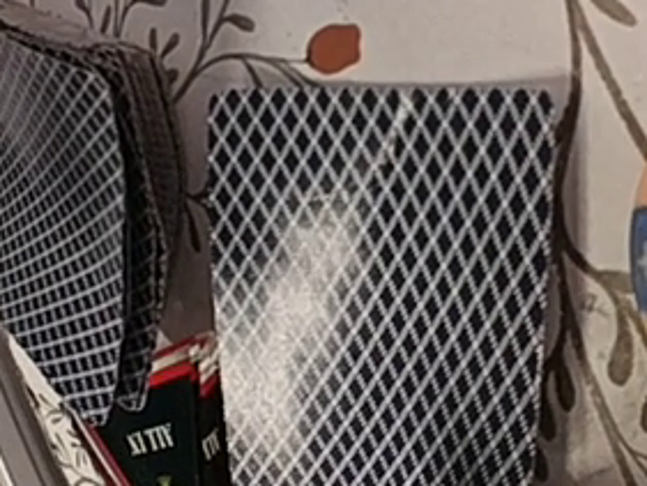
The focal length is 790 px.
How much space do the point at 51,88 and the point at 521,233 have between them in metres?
0.08

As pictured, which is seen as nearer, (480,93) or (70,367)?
(480,93)

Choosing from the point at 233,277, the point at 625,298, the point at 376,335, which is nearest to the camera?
the point at 625,298

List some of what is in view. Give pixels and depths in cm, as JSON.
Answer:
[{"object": "grey-blue-backed playing card", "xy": [376, 344], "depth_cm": 11.2}]

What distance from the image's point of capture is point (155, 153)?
12.7 cm

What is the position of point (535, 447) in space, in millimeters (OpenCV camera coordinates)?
(27, 27, 98)

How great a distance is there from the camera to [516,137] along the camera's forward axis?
0.09 metres

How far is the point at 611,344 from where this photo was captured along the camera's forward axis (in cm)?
8.8

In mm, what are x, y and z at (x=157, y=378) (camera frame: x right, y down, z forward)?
(-33, 27, 153)

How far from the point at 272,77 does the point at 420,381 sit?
0.05m

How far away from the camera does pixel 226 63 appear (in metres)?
0.13

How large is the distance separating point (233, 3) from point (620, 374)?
8.5 centimetres

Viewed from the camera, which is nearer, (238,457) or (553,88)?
(553,88)

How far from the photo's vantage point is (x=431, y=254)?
10.3 centimetres

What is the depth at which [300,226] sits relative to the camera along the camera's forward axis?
0.12 meters

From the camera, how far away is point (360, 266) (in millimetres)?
113

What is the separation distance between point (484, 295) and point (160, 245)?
0.06 meters

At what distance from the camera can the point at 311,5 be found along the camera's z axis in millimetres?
115
